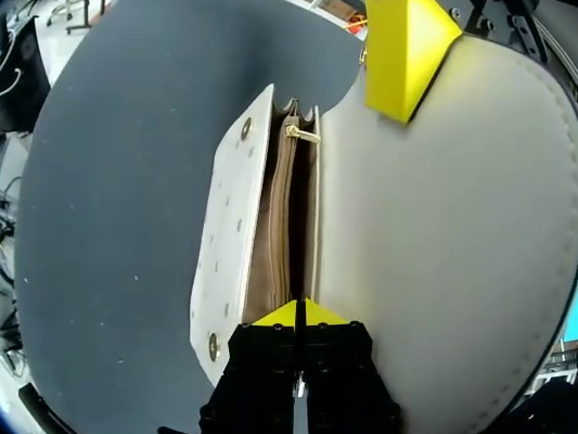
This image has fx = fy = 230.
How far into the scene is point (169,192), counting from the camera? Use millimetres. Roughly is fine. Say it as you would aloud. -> Two hundred four millimetres
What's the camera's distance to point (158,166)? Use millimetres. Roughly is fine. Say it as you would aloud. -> Two hundred two millimetres
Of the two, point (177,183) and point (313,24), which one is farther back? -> Point (313,24)
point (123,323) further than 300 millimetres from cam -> Nope
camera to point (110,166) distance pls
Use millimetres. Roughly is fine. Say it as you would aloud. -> One hundred seventy-five millimetres
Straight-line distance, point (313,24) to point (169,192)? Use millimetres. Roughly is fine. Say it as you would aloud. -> Five hundred fourteen millimetres
